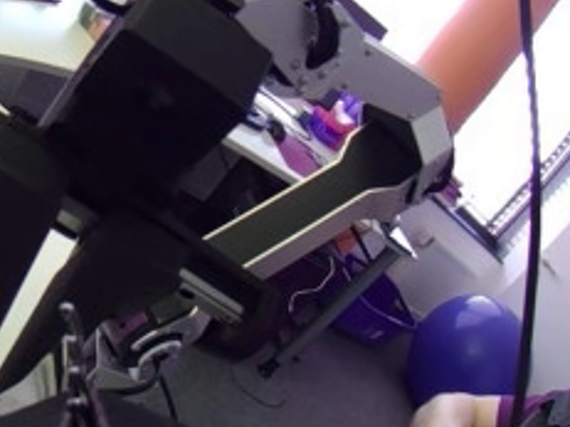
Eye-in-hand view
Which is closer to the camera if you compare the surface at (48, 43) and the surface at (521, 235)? The surface at (48, 43).
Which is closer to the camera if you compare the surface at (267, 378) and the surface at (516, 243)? The surface at (267, 378).
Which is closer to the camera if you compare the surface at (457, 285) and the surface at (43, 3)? The surface at (43, 3).
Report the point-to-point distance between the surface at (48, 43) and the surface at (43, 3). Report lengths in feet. 1.0 ft.
